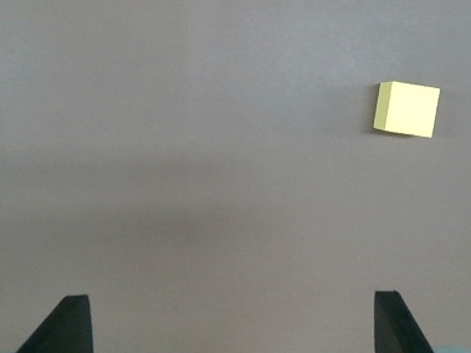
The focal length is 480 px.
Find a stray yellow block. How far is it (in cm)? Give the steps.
Pixel: (406, 106)
Endpoints: (376, 104), (435, 113)
Apparent size = sqrt((435 - 376)^2 + (113 - 104)^2) = 60 px
Actual size ≈ 7.4 cm
Depth = focal length * actual size / apparent size = 480 * 7.4 / 60 = 59.2 cm
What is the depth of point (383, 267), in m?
0.668
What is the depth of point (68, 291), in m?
0.664
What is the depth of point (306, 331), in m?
0.674
